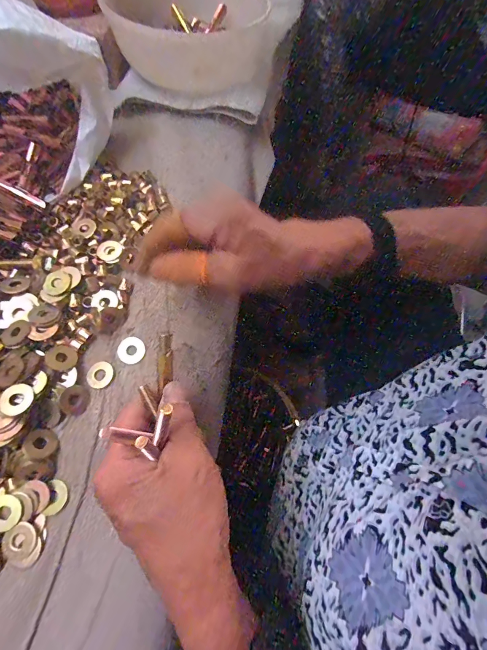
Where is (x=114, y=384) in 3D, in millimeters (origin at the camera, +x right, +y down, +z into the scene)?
(-100, 45, 257)

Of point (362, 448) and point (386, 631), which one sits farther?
point (362, 448)

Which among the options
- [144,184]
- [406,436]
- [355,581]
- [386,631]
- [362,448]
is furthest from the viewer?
[144,184]

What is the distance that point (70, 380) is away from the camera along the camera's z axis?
0.811 ft

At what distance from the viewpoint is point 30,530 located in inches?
8.60

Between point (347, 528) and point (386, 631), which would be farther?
point (347, 528)

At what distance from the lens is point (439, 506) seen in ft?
0.59

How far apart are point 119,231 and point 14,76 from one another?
0.416 feet

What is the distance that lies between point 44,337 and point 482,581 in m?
0.28

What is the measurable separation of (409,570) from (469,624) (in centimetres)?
3.6

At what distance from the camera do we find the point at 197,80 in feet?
0.98

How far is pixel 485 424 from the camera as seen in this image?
199 millimetres

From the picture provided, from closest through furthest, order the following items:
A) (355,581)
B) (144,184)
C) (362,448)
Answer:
(355,581)
(362,448)
(144,184)

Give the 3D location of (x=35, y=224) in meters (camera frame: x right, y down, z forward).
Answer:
(-0.178, -0.086, 0.277)

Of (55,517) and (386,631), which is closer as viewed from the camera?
(386,631)

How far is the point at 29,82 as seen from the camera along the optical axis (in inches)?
9.38

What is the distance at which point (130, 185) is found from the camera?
305 mm

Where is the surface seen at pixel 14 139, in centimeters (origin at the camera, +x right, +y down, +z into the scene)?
(-19.8, -16.1, 27.7)

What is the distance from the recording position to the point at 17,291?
0.26 metres

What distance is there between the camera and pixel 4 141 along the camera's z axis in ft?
0.91

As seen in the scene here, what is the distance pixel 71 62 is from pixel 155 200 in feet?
0.37

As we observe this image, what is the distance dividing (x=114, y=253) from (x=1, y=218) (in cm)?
9.3

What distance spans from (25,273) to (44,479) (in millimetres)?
157
